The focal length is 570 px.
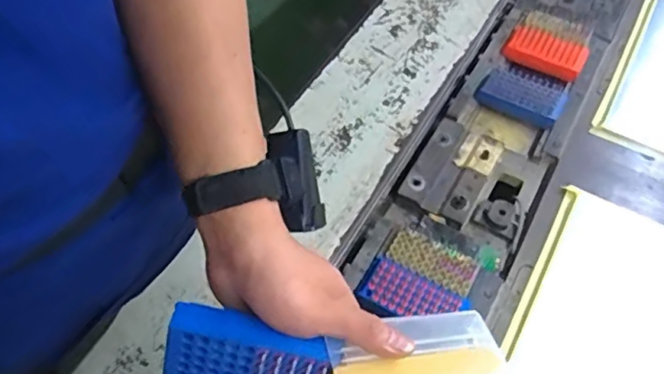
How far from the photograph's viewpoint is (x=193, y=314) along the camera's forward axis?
367 millimetres

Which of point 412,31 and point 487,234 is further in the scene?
point 412,31

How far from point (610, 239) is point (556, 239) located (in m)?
0.065

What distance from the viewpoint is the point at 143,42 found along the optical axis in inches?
14.29

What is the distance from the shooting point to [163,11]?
35.3 centimetres

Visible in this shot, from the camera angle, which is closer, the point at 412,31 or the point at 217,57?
the point at 217,57

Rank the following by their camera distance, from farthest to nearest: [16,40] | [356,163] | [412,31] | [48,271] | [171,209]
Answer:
[412,31] → [356,163] → [171,209] → [48,271] → [16,40]

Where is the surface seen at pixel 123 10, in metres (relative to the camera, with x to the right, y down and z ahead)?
(-0.133, -0.113, 0.359)

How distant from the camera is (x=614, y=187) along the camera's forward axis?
0.757m

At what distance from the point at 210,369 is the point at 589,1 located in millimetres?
902

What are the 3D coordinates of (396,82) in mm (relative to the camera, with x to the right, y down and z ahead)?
(89, -142, 782)

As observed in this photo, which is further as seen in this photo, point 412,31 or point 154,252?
point 412,31

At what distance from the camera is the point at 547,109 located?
806mm

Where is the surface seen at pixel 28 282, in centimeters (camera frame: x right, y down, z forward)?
(-21.1, 6.6, 39.2)

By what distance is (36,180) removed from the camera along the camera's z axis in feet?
1.059

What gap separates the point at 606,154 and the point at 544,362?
325mm

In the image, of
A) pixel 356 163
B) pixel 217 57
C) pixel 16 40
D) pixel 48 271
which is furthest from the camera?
pixel 356 163

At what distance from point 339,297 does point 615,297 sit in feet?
1.393

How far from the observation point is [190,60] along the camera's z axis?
0.362m

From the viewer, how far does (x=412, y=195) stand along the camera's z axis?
733mm

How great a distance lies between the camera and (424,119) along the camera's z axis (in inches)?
29.84

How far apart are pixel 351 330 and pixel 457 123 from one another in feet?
1.619

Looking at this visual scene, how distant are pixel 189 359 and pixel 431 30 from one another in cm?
63.4
